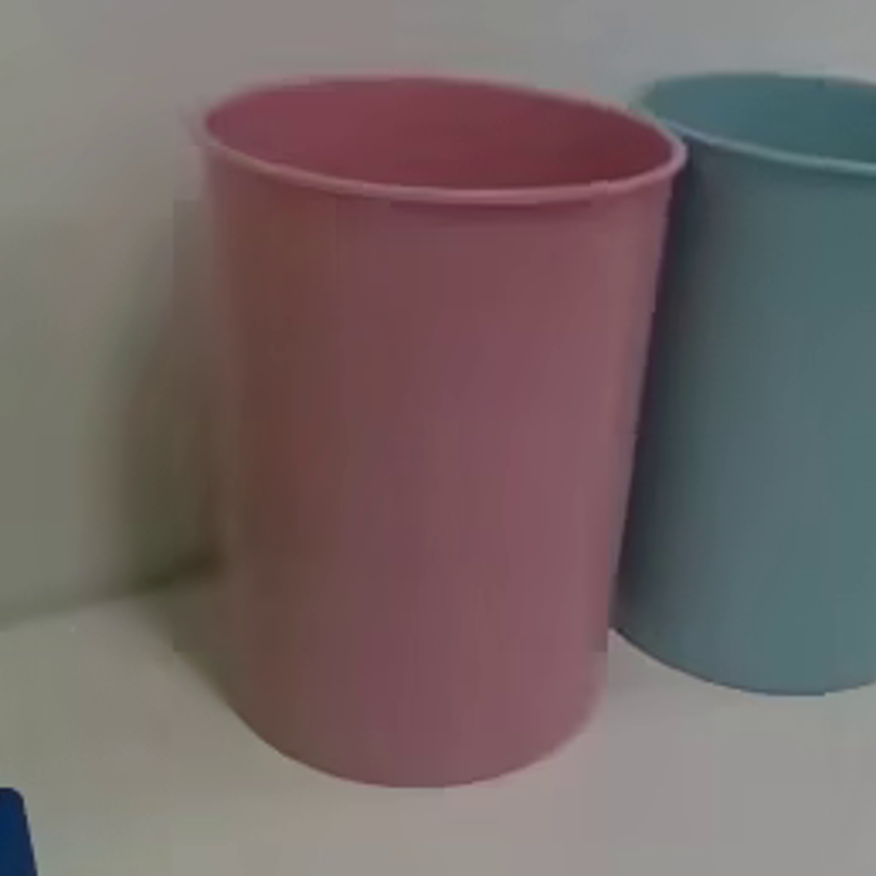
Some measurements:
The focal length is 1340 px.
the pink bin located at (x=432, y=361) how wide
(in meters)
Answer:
0.141
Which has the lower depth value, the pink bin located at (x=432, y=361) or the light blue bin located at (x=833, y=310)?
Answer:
pink bin
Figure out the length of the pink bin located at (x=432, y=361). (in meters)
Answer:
0.267
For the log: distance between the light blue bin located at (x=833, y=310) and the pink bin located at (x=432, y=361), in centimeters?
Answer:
15.4
